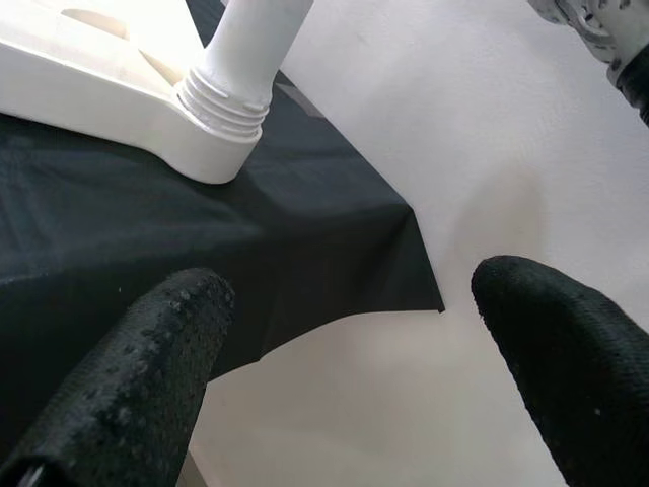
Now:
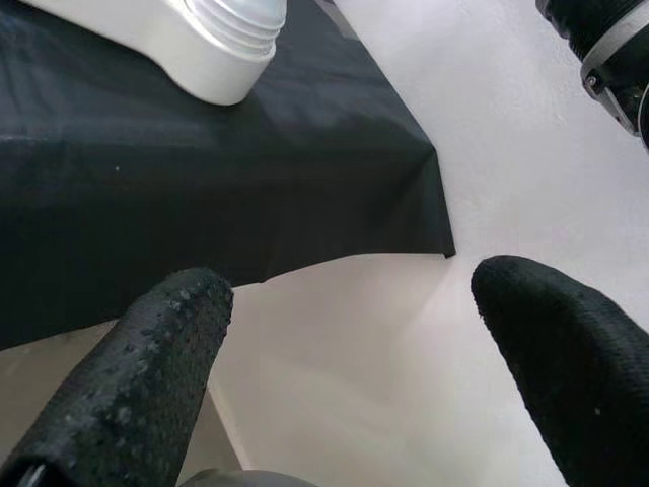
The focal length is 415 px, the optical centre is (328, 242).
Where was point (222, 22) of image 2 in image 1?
[215, 112]
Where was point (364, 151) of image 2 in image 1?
[348, 217]
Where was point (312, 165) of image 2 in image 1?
[304, 235]
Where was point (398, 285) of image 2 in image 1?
[393, 344]
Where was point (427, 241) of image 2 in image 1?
[417, 296]
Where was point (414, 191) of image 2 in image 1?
[397, 249]
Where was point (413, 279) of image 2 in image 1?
[408, 335]
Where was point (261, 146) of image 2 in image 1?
[256, 222]
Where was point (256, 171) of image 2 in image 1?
[252, 247]
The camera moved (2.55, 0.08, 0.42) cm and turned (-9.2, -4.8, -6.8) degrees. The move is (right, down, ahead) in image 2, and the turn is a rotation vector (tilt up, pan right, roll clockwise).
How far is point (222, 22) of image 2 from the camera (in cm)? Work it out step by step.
Same point in image 1: (215, 112)
Lens distortion: small
Without the rotation = (215, 112) rotated by (9.2, 4.8, 6.8) degrees = (266, 26)
Disparity in x = 266 - 222 = 44 px
Pixels from centre = 266 - 328 = -62 px
Depth = (focal length * move right - pixels from centre * move ahead) / disparity = (415 * 2.55 - (-62) * 0.42) / 44 = (1058.25 - (-26.04)) / 44 = 1084.29 / 44 = 24.6 cm
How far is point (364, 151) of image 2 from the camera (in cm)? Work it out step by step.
Same point in image 1: (348, 217)
Lens distortion: small
Without the rotation = (348, 217) rotated by (9.2, 4.8, 6.8) degrees = (391, 153)
Disparity in x = 391 - 364 = 27 px
Pixels from centre = 391 - 328 = 63 px
Depth = (focal length * move right - pixels from centre * move ahead) / disparity = (415 * 2.55 - 63 * 0.42) / 27 = (1058.25 - 26.46) / 27 = 1031.79 / 27 = 38.2 cm
